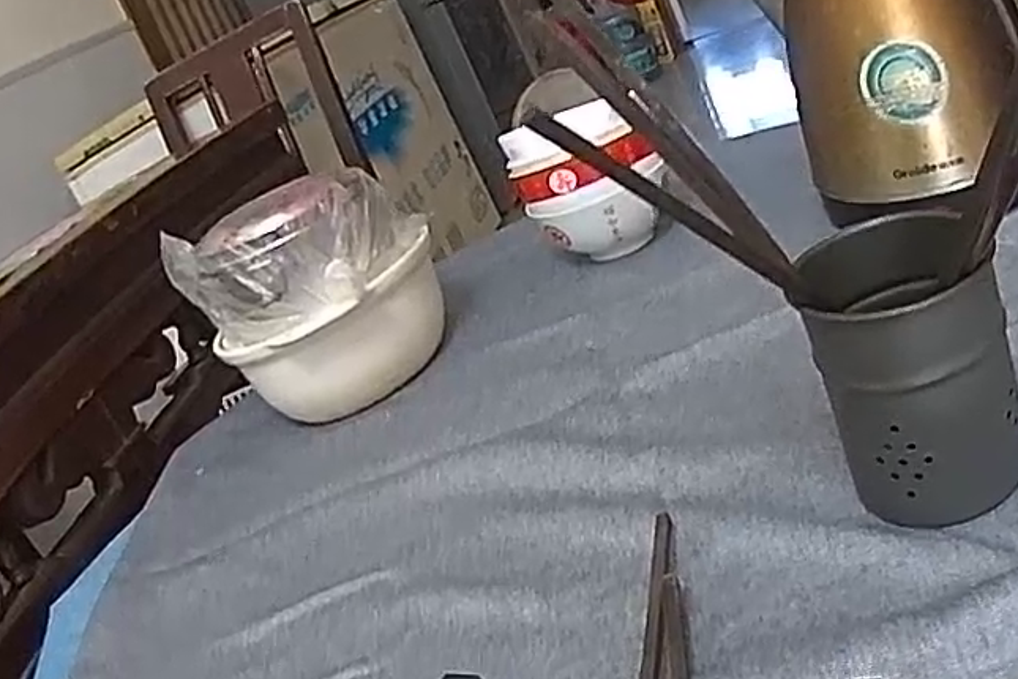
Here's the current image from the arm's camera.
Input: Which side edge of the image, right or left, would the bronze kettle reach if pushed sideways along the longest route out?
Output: left
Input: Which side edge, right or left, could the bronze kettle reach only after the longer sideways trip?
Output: left
